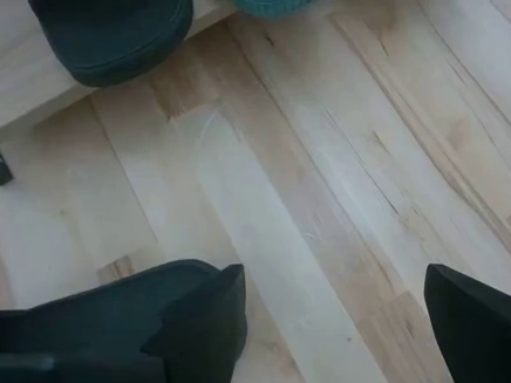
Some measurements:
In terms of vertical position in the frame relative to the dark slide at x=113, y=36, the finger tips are further down.
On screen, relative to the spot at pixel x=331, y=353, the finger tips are higher.
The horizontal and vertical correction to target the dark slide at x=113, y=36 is 5 inches left and 3 inches up.
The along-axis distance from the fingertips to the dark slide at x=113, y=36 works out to 6 inches.
